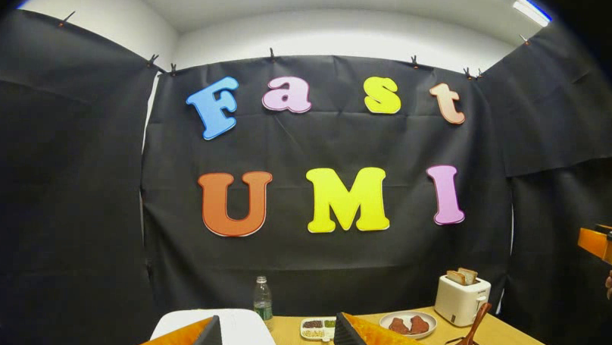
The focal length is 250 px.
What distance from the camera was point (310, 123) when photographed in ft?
3.399

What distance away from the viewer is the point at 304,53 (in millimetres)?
1215

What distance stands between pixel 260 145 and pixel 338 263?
62.4 centimetres

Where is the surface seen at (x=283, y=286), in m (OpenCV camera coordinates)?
(-0.080, 0.490, 0.819)

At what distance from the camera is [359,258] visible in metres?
0.870

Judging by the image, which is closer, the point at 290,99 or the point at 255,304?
the point at 255,304

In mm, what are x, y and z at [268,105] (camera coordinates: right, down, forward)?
(-163, -355, 1060)

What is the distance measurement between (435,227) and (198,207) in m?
0.980

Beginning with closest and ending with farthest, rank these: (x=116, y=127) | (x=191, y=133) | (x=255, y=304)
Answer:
(x=255, y=304), (x=116, y=127), (x=191, y=133)

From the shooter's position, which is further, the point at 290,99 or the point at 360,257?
the point at 290,99

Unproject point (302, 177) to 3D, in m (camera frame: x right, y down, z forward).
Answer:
(-0.013, 0.020, 0.966)

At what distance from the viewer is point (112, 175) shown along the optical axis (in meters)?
0.732

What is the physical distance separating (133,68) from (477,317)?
1.642 metres

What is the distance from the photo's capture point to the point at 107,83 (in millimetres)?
731

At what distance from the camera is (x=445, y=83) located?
110.2 centimetres

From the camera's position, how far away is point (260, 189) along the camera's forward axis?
0.939m

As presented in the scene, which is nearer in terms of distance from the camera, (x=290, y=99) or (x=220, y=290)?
(x=220, y=290)

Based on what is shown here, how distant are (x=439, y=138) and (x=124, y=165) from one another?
1392mm

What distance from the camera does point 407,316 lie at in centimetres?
61.9

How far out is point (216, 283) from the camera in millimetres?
794

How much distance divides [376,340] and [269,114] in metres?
1.050

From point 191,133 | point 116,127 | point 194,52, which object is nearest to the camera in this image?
point 116,127

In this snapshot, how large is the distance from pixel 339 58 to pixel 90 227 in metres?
1.421
